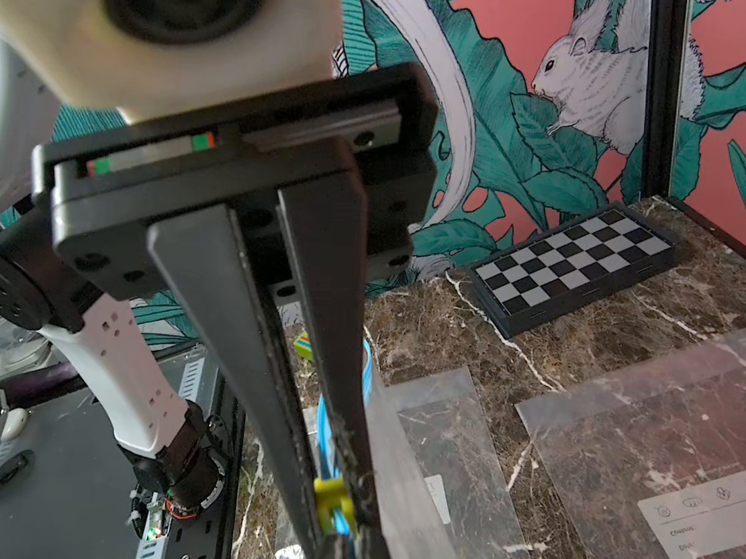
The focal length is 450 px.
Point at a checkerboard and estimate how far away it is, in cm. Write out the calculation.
Position in the image: (605, 250)
Opposite edges: (482, 303), (656, 229)
Apparent span = √((656 - 482)² + (303 - 229)²) = 189 px
Real span ≈ 24.8 cm
Depth = focal length · real span / apparent span = 450 · 24.8 / 189 = 59.0 cm
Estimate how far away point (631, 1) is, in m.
0.601
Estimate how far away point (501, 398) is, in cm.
55.0
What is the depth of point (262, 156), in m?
0.111
